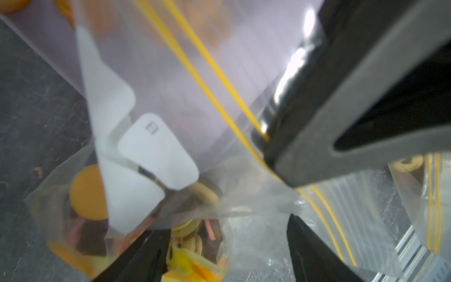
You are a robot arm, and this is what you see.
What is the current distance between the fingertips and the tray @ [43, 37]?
7.4 in.
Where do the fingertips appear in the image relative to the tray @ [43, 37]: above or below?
Below.
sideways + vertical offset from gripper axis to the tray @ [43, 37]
Left: 5.5 in, up: 3.8 in.
